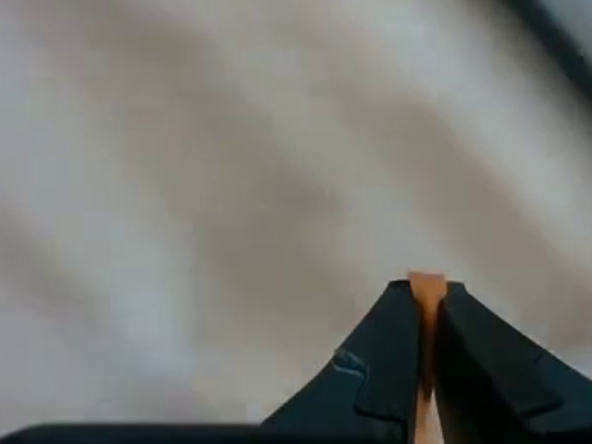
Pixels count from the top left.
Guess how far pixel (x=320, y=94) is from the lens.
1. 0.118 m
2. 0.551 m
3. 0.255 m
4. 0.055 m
3
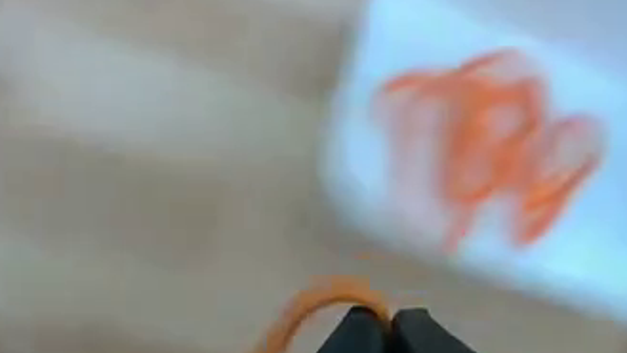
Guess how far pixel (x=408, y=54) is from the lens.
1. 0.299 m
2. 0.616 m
1
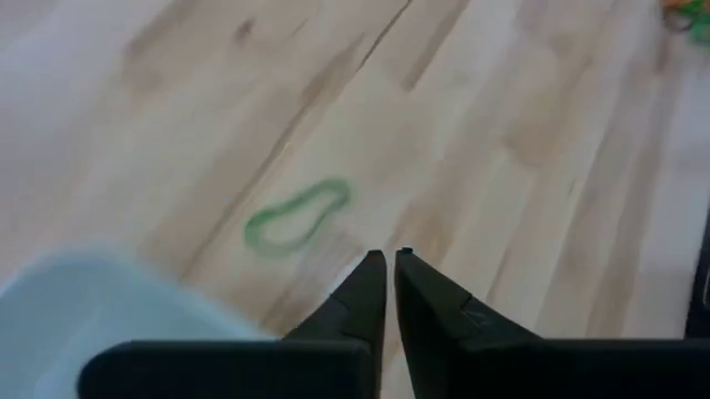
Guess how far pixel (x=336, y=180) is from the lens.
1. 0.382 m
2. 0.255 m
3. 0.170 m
2
